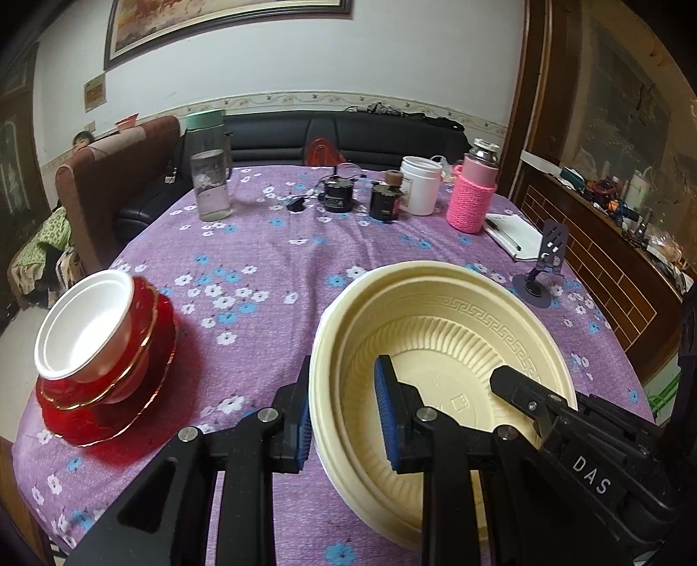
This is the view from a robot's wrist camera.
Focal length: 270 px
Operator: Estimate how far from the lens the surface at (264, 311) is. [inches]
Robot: approx. 11.8in
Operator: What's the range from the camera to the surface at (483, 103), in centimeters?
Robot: approx. 134.6cm
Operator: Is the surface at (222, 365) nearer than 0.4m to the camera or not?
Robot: yes
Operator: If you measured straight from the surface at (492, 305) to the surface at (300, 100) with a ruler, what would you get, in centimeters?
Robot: approx. 177.6cm
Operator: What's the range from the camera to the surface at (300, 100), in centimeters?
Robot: approx. 136.3cm
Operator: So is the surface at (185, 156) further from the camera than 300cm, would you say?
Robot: no
